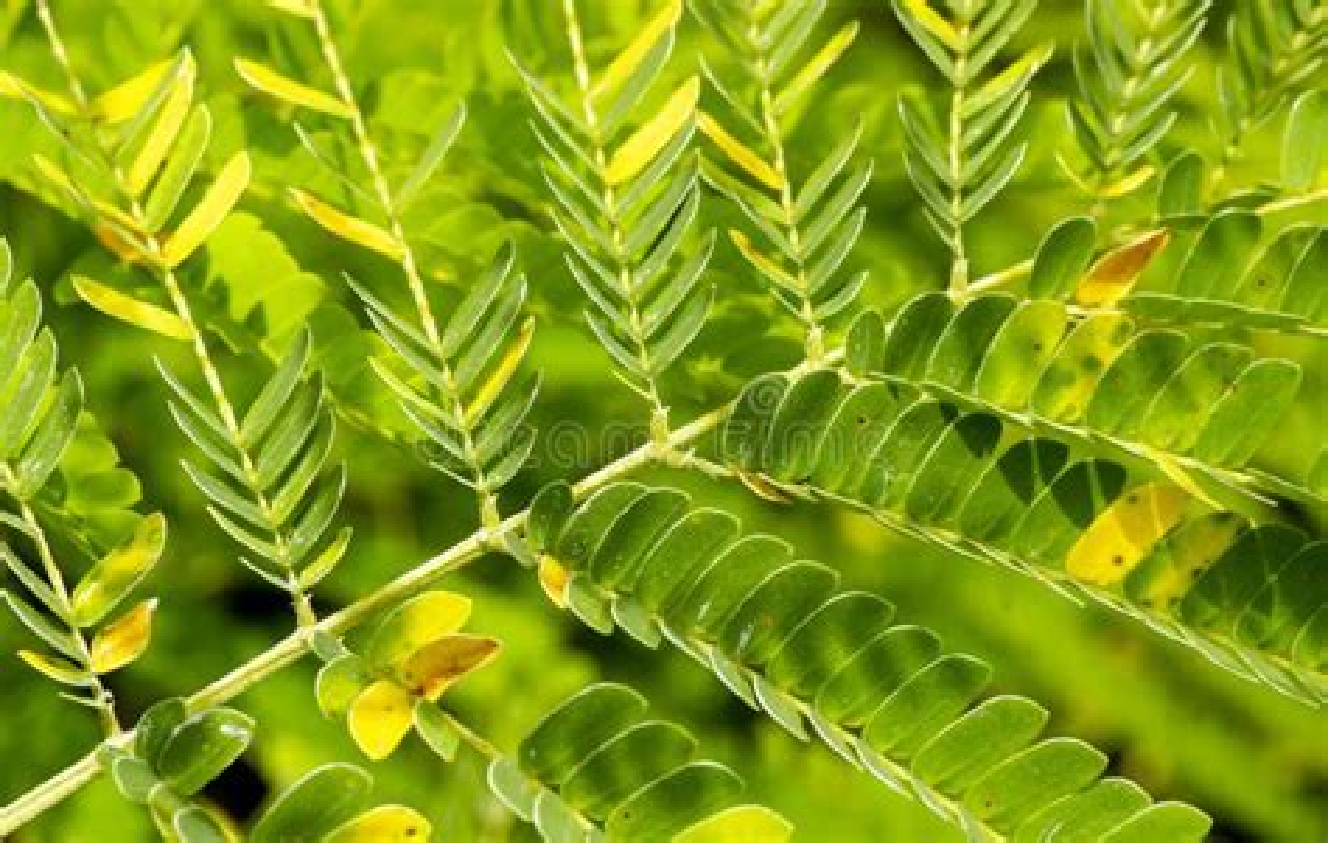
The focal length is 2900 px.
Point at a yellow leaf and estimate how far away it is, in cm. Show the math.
Position in the image: (163, 133)
Opposite edges: (133, 194), (191, 60)
Apparent size = √((191 − 133)² + (194 − 60)²) = 146 px
True size ≈ 1.6 cm
Distance from the camera = focal length × true size / apparent size = 2900 × 1.6 / 146 = 31.8 cm
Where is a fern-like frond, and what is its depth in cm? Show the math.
Position in the image: (833, 667)
Opposite edges: (536, 505), (1197, 835)
Apparent size = √((1197 − 536)² + (835 − 505)²) = 739 px
True size ≈ 7.5 cm
Distance from the camera = focal length × true size / apparent size = 2900 × 7.5 / 739 = 29.4 cm
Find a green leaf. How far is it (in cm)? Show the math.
Position in the image: (1035, 779)
Opposite edges: (970, 807), (1102, 754)
Apparent size = √((1102 − 970)² + (807 − 754)²) = 142 px
True size ≈ 1.4 cm
Distance from the camera = focal length × true size / apparent size = 2900 × 1.4 / 142 = 28.6 cm
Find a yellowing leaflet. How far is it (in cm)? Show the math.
Position in the image: (289, 91)
Opposite edges: (236, 65), (351, 113)
Apparent size = √((351 − 236)² + (113 − 65)²) = 125 px
True size ≈ 1.4 cm
Distance from the camera = focal length × true size / apparent size = 2900 × 1.4 / 125 = 32.5 cm
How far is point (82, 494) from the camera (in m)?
0.333
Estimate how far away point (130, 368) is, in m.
0.404
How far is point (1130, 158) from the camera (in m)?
0.324
